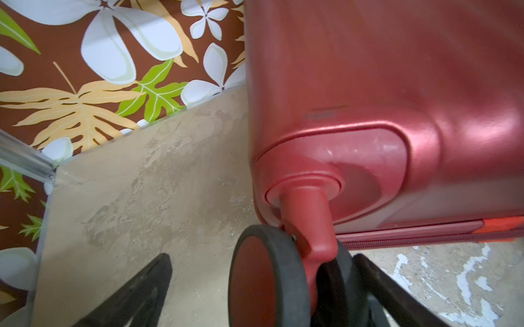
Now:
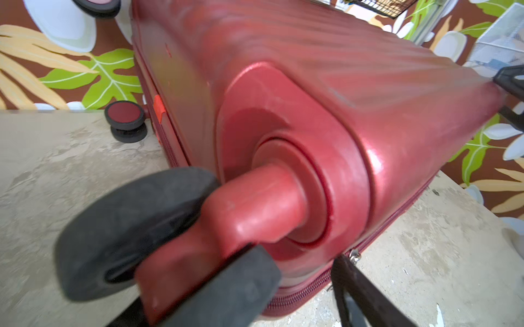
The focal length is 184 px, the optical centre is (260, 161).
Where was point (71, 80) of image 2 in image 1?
[133, 106]
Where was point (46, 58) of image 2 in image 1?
[113, 97]
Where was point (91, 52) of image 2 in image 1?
[136, 79]
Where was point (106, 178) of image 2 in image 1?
[179, 170]
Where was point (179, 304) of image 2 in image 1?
on the gripper
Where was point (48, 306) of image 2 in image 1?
[177, 250]
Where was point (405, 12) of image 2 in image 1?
out of view
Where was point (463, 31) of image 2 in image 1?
out of view
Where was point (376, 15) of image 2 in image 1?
out of view
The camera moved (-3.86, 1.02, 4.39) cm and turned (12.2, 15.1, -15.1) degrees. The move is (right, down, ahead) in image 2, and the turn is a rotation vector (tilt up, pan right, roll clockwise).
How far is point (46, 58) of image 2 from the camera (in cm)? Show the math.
Same point in image 1: (113, 97)
Lens distortion: small, but non-square pixels can throw off triangulation
Estimated depth ≈ 31.5 cm
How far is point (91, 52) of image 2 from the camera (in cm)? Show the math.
Same point in image 1: (136, 79)
Lens distortion: small, but non-square pixels can throw off triangulation
Estimated depth ≈ 33.2 cm
